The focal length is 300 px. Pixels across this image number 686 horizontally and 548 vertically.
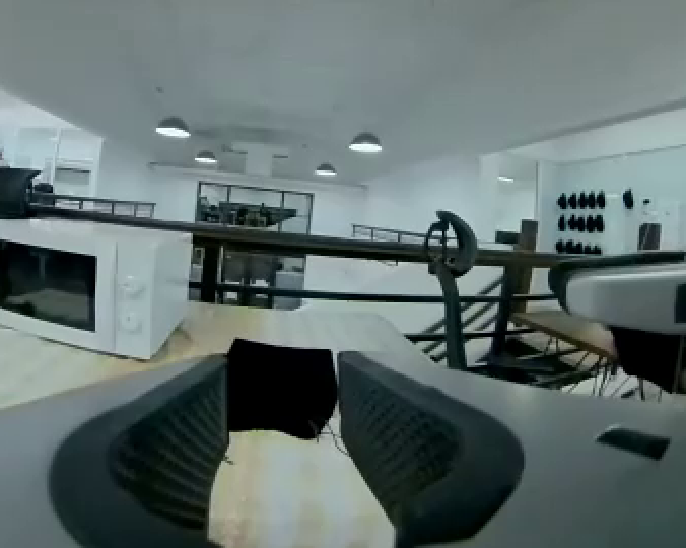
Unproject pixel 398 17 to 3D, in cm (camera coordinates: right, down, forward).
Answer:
(72.9, -268.6, 260.8)

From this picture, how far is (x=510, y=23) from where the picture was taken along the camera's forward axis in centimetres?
253.8

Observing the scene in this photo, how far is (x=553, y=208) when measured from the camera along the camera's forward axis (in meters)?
4.488

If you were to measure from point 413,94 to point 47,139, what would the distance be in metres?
6.398

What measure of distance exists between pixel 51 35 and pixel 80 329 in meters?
3.673

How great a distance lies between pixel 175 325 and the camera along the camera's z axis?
0.715 meters

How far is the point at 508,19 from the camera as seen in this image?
8.072ft

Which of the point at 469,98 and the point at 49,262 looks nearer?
the point at 49,262

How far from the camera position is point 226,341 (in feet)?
2.438

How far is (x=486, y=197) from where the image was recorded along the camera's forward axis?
428.7 centimetres

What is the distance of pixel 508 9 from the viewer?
230.8 cm

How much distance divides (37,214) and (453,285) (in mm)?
1300

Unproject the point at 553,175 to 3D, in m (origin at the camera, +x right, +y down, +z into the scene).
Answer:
(3.393, -1.390, 4.401)

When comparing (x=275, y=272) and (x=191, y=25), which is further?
(x=275, y=272)

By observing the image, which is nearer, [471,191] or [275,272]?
[471,191]

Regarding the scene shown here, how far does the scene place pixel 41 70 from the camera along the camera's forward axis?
1.866 metres

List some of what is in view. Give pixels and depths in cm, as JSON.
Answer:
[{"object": "bag", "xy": [281, 386], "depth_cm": 59.4}]

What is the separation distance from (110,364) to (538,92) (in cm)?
393.5
